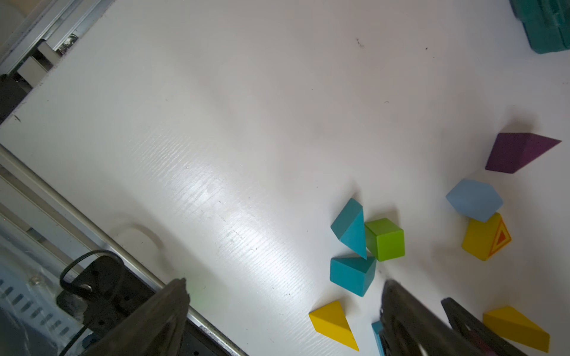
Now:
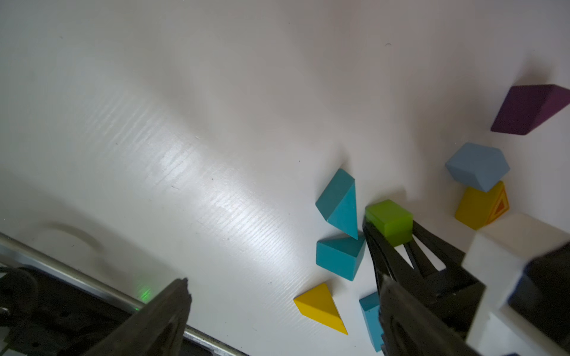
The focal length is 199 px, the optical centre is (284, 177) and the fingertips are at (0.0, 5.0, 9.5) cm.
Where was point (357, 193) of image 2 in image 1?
[367, 219]
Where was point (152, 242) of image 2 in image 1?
[198, 246]
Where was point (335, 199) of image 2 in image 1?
[346, 222]
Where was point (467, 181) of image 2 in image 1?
[466, 212]
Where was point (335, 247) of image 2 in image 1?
[347, 264]
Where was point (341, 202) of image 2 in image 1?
[352, 224]
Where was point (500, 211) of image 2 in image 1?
[502, 242]
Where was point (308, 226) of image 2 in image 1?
[323, 243]
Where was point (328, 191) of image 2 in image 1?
[342, 216]
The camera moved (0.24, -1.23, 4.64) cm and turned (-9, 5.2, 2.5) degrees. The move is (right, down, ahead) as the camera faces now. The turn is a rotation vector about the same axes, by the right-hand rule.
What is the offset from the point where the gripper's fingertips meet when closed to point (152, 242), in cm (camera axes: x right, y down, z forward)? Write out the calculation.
Match in image 1: (198, 246)
Lens distortion: small
Corrected for the turn = (198, 246) rotated by (9, -5.2, -2.5) degrees = (182, 219)
Parallax in x = 182 - 152 = 30 px
Pixels from centre = 182 - 284 = -102 px
Depth = (focal length × move right - pixels from centre × move ahead) / parallax = (199 × 0.24 - (-102) × 4.64) / 30 = (47.76 - (-473.28)) / 30 = 521.04 / 30 = 17.4 cm
Right of the camera ≈ -11.5 cm
Down from the camera ≈ 5.3 cm
Offset = (right, down, depth) - fingertips = (-11.5, 5.3, 17.4) - (0.0, 5.0, 9.5) = (-11.5, 0.3, 7.9) cm
Is that point where the fingertips would close? no
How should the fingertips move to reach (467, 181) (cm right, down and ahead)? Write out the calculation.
Match in image 1: (466, 212)
Lens distortion: small
Corrected for the turn = (466, 212) rotated by (9, -5.2, -2.5) degrees = (434, 172)
Parallax in x = 434 - 467 = -33 px
Pixels from centre = 434 - 284 = 150 px
Depth = (focal length × move right - pixels from centre × move ahead) / parallax = (199 × 0.24 - 150 × 4.64) / (-33) = (47.76 - 696) / (-33) = -648.24 / (-33) = 19.6 cm
Right of the camera = (x - centre x) × depth / focal length = (467 - 284) × 19.6 / 199 = 18.0 cm
Down from the camera = (y - centre y) × depth / focal length = (181 - 177) × 19.6 / 199 = 0.4 cm
Offset = (right, down, depth) - fingertips = (18.0, 0.4, 19.6) - (0.0, 5.0, 9.5) = (18.0, -4.6, 10.1) cm
Is that point where the fingertips would close? no
